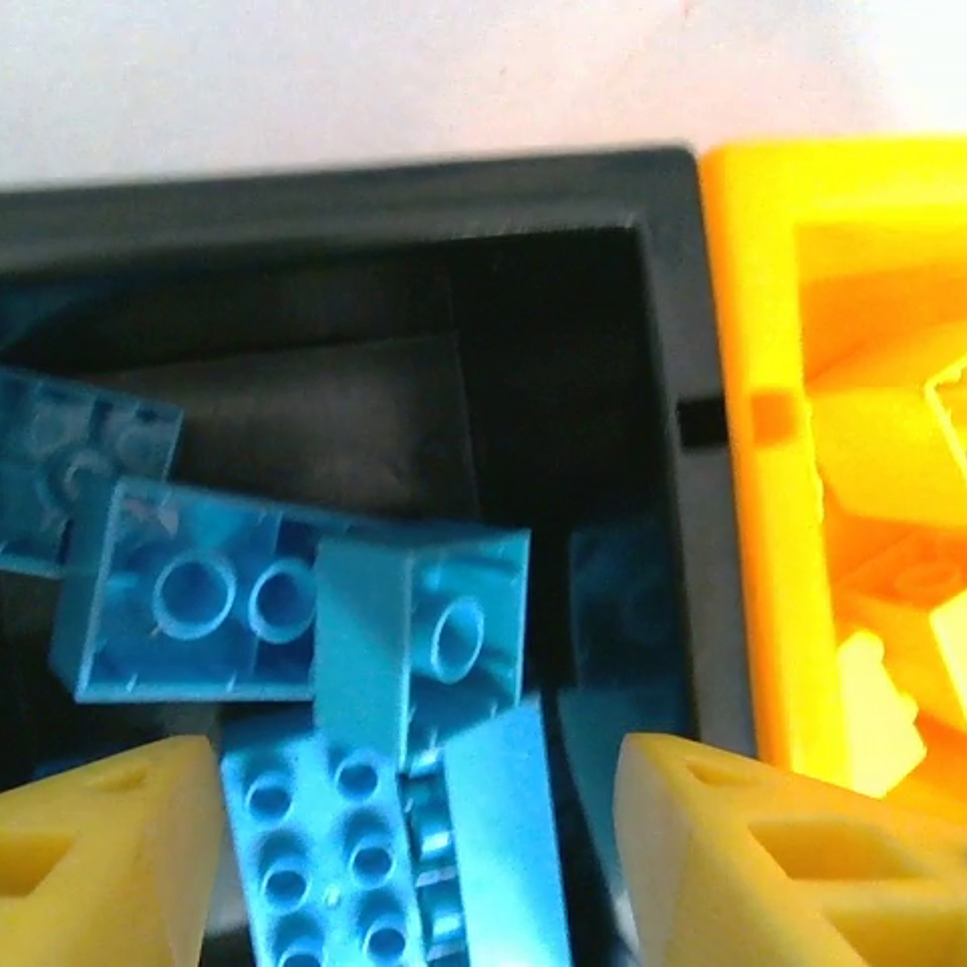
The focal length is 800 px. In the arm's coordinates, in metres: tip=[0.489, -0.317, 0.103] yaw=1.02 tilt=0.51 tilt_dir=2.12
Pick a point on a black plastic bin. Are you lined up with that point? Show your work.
Black plastic bin: at (450, 341)
Where the gripper would land: (374, 717)
Error right in the image: about 0.026 m
Error up in the image: about 0.065 m
Image right, in the arm's axes = (cos(yaw), sin(yaw)) = (cos(1.02), sin(1.02)) = (0.523, 0.852)
Image up, in the arm's axes = (-sin(yaw), cos(yaw)) = (-0.852, 0.523)
Move = error right * image right + error up * image up = 0.026 * (0.523, 0.852) + 0.065 * (-0.852, 0.523) = (-0.042, 0.056) m
New position = tip + move = (0.489, -0.317) + (-0.042, 0.056) = (0.447, -0.261) m
Length of the move = sqrt((-0.042)^2 + 0.056^2) = 0.070 m
Lined up (within 0.02 m)? 0.070 >= 0.02, so no
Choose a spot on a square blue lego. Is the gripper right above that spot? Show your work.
Square blue lego: at (47, 434)
Where the gripper would land: (374, 717)
Error right in the image: about -0.051 m
Error up in the image: about 0.045 m
Image right, in the arm's axes = (cos(yaw), sin(yaw)) = (cos(1.02), sin(1.02)) = (0.523, 0.852)
Image up, in the arm's axes = (-sin(yaw), cos(yaw)) = (-0.852, 0.523)
Move = error right * image right + error up * image up = -0.051 * (0.523, 0.852) + 0.045 * (-0.852, 0.523) = (-0.065, -0.020) m
New position = tip + move = (0.489, -0.317) + (-0.065, -0.020) = (0.424, -0.337) m
Length of the move = sqrt((-0.065)^2 + (-0.020)^2) = 0.068 m
Lined up (within 0.02 m)? 0.068 >= 0.02, so no
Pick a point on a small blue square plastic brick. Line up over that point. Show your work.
Small blue square plastic brick: at (315, 814)
Where the gripper would land: (374, 717)
Error right in the image: about -0.005 m
Error up in the image: about -0.026 m
Image right, in the arm's axes = (cos(yaw), sin(yaw)) = (cos(1.02), sin(1.02)) = (0.523, 0.852)
Image up, in the arm's axes = (-sin(yaw), cos(yaw)) = (-0.852, 0.523)
Move = error right * image right + error up * image up = -0.005 * (0.523, 0.852) + (-0.026) * (-0.852, 0.523) = (0.020, -0.018) m
New position = tip + move = (0.489, -0.317) + (0.020, -0.018) = (0.509, -0.335) m
Length of the move = sqrt(0.020^2 + (-0.018)^2) = 0.027 m
Lined up before moving (within 0.02 m)? 0.027 >= 0.02, so no
